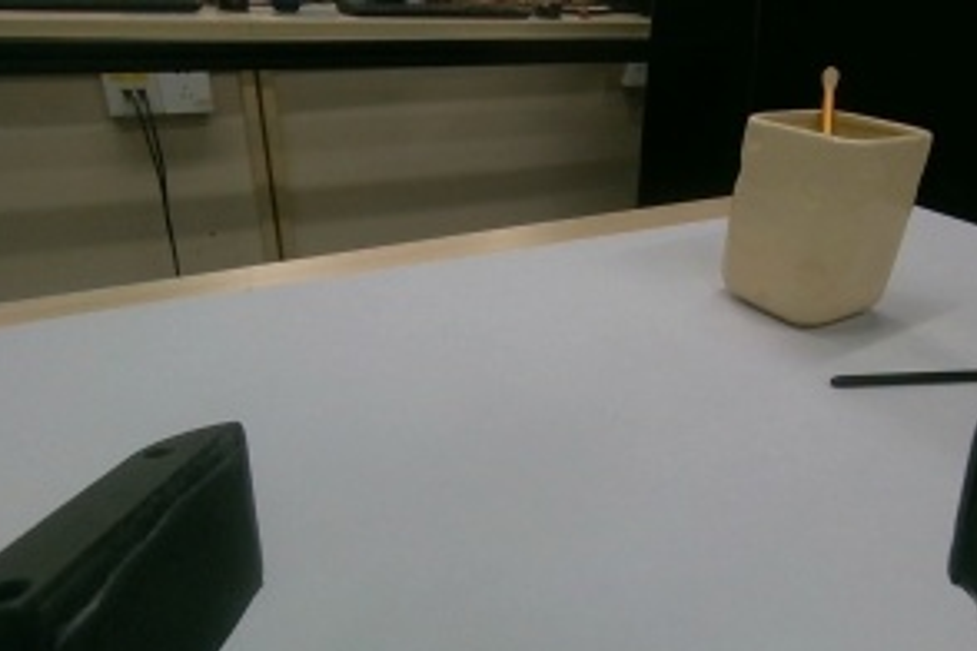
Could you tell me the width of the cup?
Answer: My estimate is 9.7 centimetres.
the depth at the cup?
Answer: 38.4 centimetres, roughly.
